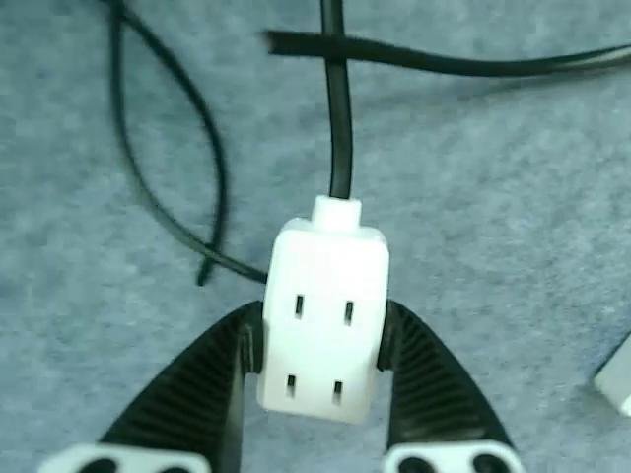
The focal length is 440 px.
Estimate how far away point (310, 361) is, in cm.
11.3
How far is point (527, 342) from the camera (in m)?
0.182
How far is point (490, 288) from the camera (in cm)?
17.2
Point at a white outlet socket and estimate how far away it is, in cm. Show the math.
Location: (324, 286)
Edges: (309, 416), (340, 199)
Apparent size = sqrt((340 - 309)**2 + (416 - 199)**2) = 219 px
Physical size ~ 5.6 cm
Distance from the camera = focal length * physical size / apparent size = 440 * 5.6 / 219 = 11.3 cm
